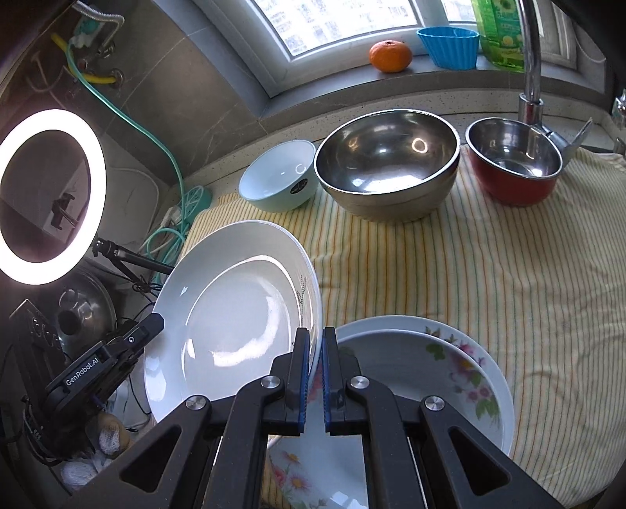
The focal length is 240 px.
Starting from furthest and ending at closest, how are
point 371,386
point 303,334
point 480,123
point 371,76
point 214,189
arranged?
point 214,189, point 371,76, point 480,123, point 303,334, point 371,386

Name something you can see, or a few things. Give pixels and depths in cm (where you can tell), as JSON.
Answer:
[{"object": "faucet", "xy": [532, 58]}, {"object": "pale green bowl", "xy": [280, 180], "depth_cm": 31.1}, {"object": "red-sided steel bowl", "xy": [514, 160]}, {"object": "ring light", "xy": [51, 195]}, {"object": "large steel bowl", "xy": [387, 165], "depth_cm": 23.9}]

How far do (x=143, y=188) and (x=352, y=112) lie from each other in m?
0.54

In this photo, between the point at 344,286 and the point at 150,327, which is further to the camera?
the point at 344,286

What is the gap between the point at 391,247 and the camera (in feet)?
0.74

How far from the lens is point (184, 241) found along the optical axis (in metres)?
0.43

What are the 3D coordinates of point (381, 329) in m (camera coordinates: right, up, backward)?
(0.046, -0.040, -0.159)

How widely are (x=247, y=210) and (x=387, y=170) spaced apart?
0.22 m

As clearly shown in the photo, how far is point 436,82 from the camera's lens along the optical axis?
0.896 ft

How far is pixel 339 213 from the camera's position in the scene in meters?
0.28

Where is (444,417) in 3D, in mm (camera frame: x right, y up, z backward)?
(40, -44, -56)

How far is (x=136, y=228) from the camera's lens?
0.48 metres

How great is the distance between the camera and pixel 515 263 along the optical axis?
0.538 ft

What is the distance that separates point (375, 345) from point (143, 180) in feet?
2.20

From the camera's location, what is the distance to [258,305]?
179 millimetres

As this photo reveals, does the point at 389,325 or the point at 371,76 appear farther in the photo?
the point at 371,76

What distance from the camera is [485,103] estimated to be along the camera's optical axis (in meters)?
0.26

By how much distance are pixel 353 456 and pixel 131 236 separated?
626mm
